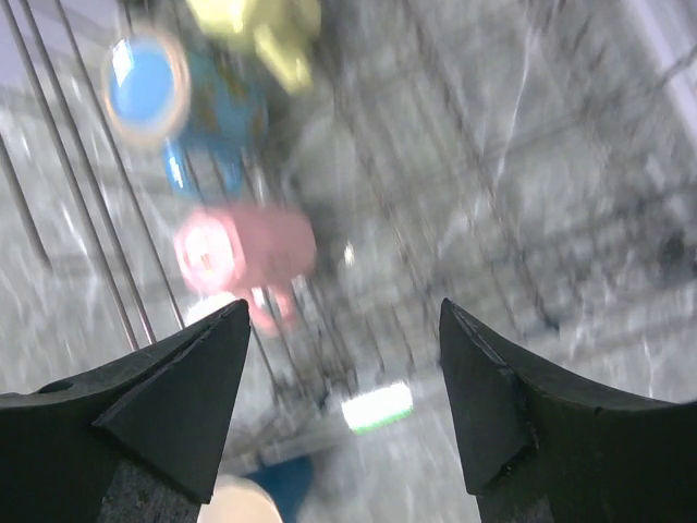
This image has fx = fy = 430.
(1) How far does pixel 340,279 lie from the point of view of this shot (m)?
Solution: 0.451
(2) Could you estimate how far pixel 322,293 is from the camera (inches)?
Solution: 17.9
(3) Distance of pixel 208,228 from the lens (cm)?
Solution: 31.5
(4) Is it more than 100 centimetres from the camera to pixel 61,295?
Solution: no
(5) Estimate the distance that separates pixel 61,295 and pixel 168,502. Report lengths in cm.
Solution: 54.9
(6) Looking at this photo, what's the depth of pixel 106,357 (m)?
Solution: 0.517
